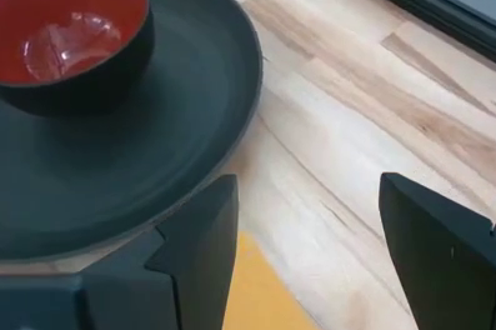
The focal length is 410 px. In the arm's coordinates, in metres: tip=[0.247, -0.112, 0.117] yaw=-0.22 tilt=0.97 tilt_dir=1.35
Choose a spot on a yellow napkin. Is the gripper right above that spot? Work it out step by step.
Yellow napkin: at (265, 315)
Where the gripper would land: (292, 291)
Offset right in the picture ≈ -0.014 m
Offset up in the picture ≈ -0.012 m
Picture right, in the arm's axes = (cos(yaw), sin(yaw)) = (cos(-0.22), sin(-0.22)) = (0.976, -0.218)
Picture up, in the arm's axes = (-sin(yaw), cos(yaw)) = (0.218, 0.976)
Move = offset right * picture right + offset up * picture up = -0.014 * (0.976, -0.218) + (-0.012) * (0.218, 0.976) = (-0.016, -0.009) m
New position = tip + move = (0.247, -0.112) + (-0.016, -0.009) = (0.231, -0.121) m
Length of the move = sqrt((-0.016)^2 + (-0.009)^2) = 0.018 m
Lined up (within 0.02 m)? 0.018 < 0.02, so yes
